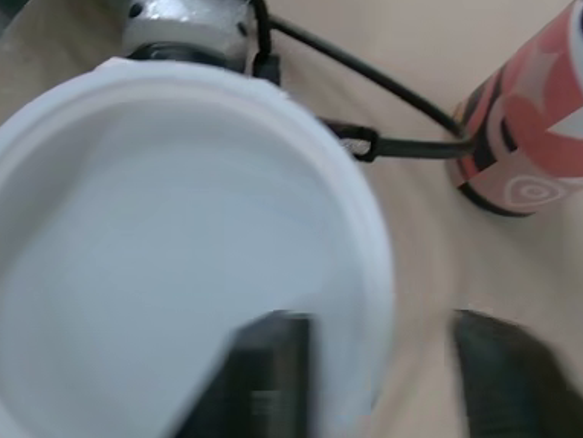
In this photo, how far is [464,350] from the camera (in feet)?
0.276

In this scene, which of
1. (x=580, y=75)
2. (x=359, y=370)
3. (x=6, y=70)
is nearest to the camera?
(x=359, y=370)

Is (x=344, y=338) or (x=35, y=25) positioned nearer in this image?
(x=344, y=338)

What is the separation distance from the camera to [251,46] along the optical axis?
0.240 meters

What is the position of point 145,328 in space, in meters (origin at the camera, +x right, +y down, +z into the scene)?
(-0.026, 0.020, 0.106)

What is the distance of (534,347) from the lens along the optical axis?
79 mm

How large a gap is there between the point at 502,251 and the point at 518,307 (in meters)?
0.028

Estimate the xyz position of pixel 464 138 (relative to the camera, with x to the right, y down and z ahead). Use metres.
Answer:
(0.075, -0.035, 0.257)

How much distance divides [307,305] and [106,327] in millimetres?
36

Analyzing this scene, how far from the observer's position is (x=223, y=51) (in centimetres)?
22.0

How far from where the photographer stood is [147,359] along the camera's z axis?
10.6 cm

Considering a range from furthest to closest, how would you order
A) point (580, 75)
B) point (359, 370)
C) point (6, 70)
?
1. point (6, 70)
2. point (580, 75)
3. point (359, 370)

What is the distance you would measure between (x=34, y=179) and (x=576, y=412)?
0.087m

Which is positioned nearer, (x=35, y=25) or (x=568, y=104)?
(x=568, y=104)

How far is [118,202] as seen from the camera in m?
0.105

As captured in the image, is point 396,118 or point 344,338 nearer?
point 344,338

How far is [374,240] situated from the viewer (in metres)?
0.099

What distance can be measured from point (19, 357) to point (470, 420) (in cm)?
7.2

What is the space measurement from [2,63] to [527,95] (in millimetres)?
212

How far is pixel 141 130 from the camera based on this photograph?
102 millimetres

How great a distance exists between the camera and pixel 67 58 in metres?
0.264

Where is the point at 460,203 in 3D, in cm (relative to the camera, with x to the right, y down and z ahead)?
(8.0, -0.7, 27.9)
